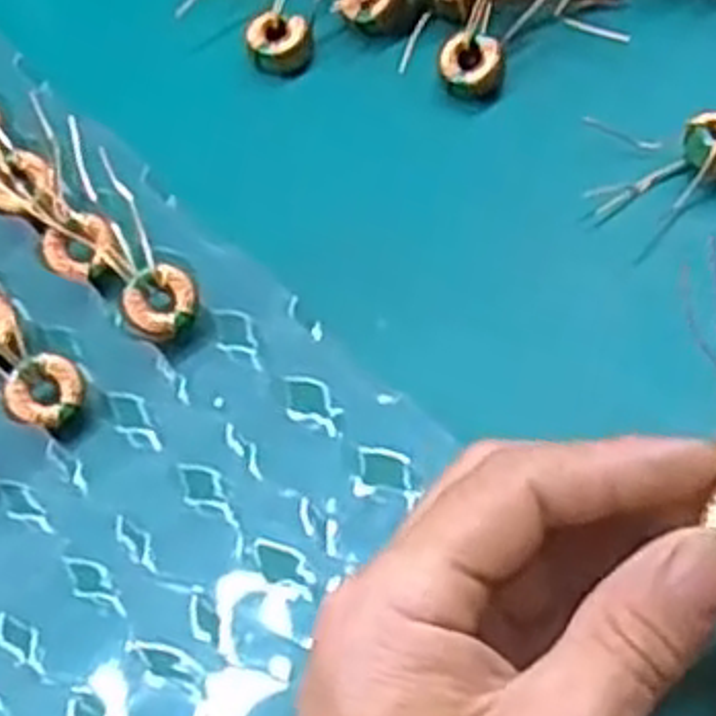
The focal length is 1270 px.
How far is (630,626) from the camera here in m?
0.252

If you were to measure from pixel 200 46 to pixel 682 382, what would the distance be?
200 mm

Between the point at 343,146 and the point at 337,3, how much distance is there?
0.057 meters

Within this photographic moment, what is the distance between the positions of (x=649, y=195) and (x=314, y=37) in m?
0.128

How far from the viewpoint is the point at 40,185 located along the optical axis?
0.391m

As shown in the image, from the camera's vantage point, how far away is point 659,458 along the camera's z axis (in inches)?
10.44

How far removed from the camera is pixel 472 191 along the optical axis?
400mm

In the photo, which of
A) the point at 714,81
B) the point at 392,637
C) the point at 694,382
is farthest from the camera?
the point at 714,81

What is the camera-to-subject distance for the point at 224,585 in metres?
0.333

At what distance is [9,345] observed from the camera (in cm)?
37.1

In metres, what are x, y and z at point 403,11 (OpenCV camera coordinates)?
(0.015, -0.118, 0.429)

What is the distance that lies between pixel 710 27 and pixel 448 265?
130mm

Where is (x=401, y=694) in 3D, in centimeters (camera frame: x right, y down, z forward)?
(0.8, 6.5, 24.4)

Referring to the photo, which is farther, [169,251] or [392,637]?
[169,251]

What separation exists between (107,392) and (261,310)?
4.9 cm

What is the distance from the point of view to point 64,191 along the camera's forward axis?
0.387m

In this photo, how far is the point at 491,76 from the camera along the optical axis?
419 mm

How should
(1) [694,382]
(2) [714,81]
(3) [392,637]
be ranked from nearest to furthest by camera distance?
(3) [392,637]
(1) [694,382]
(2) [714,81]

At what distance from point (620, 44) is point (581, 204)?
0.216ft

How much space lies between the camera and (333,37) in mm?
435

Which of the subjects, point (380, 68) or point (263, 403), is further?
point (380, 68)

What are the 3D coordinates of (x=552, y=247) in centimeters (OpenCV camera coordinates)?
(6.0, -3.4, 38.9)
